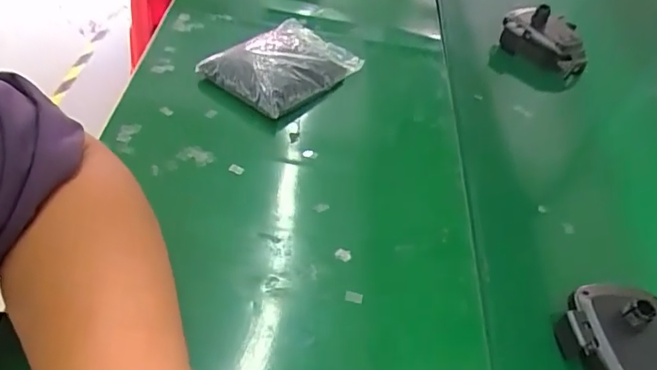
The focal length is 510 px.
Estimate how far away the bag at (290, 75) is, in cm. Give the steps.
Opposite edges: (196, 72), (364, 61)
Real size: about 17.8 cm
Size in the image = sqrt((364 - 196)^2 + (72 - 61)^2) = 168 px
Distance = focal length * real size / size in the image = 510 * 17.8 / 168 = 54.0 cm
